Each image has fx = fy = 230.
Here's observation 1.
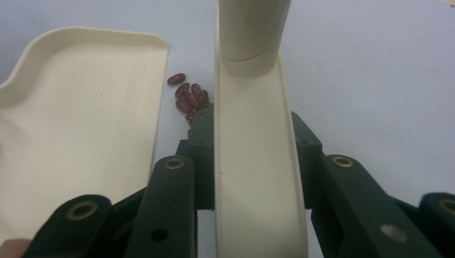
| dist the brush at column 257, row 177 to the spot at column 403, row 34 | 0.248 meters |
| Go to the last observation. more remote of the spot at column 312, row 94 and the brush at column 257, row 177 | The spot at column 312, row 94 |
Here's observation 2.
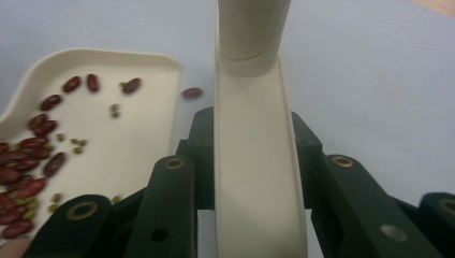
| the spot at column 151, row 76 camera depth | 0.196 meters |
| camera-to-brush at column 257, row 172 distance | 0.073 meters |
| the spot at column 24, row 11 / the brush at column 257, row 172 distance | 0.292 meters |
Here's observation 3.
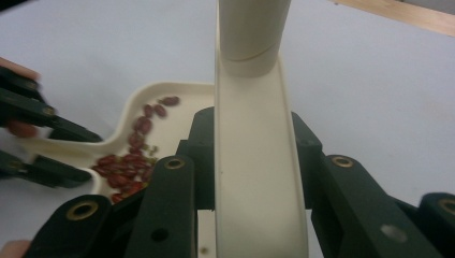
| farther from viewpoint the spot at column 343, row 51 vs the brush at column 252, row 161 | The spot at column 343, row 51 |
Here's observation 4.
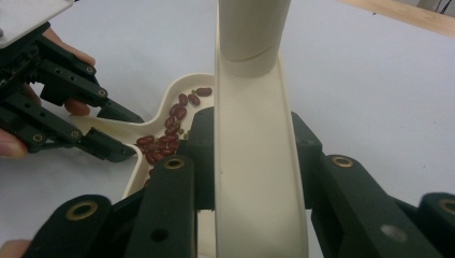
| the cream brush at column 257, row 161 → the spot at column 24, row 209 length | 0.220 meters |
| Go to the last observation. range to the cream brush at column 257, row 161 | 0.074 meters |
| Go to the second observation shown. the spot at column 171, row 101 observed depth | 0.185 meters |
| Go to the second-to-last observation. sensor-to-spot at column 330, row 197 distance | 0.067 meters |
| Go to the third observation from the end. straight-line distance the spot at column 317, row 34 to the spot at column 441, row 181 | 0.156 meters |
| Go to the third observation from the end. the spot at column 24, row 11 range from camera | 0.229 meters |
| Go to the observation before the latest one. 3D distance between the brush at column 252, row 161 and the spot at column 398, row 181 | 0.172 meters |
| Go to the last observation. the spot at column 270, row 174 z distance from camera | 0.072 meters |
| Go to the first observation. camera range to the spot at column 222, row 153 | 0.076 meters |
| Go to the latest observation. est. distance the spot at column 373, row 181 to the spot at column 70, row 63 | 0.220 meters |
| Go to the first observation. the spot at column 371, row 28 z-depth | 0.231 meters |
